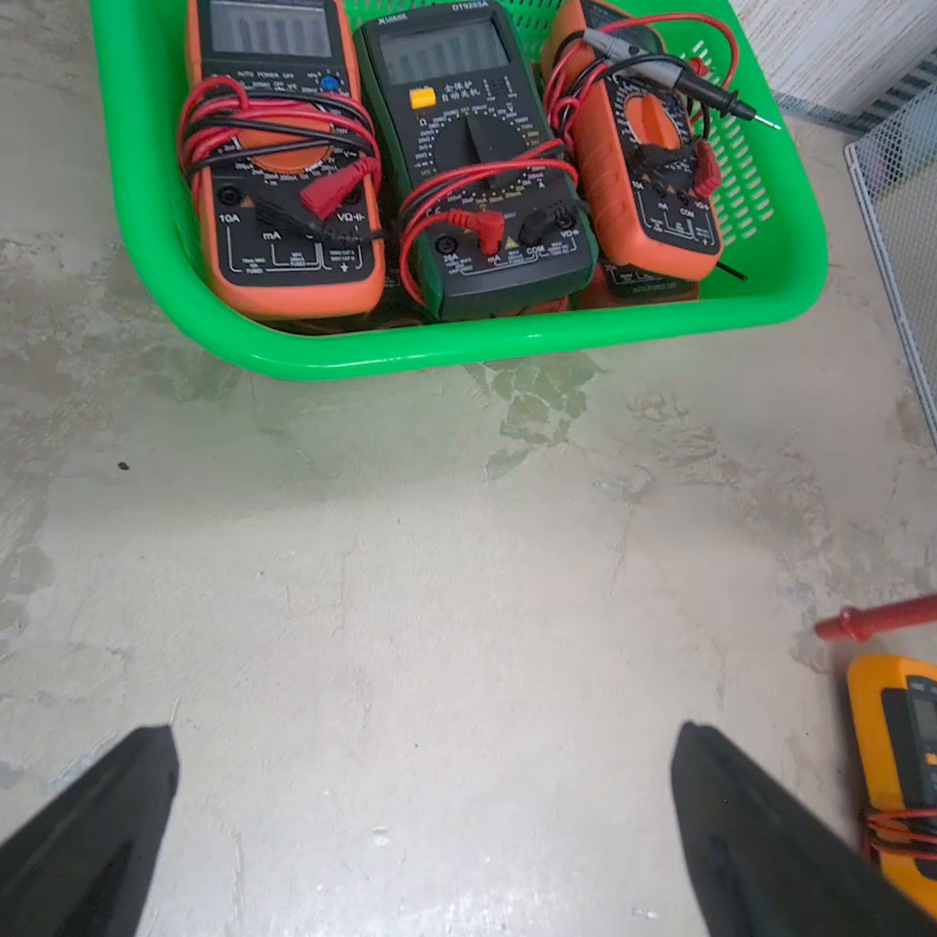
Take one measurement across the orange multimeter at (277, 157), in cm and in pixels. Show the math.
Actual size: about 8.2 cm
Edge pixels: (182, 163), (377, 151)
Apparent size = sqrt((377 - 182)^2 + (163 - 151)^2) = 195 px
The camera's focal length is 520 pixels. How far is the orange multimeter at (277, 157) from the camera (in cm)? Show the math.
Depth = focal length * actual size / apparent size = 520 * 8.2 / 195 = 21.9 cm
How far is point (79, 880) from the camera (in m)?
0.068
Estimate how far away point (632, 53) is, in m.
0.276
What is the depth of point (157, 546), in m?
0.243
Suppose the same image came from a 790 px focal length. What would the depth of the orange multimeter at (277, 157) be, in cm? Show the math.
Depth = focal length * actual size / apparent size = 790 * 8.2 / 195 = 33.2 cm
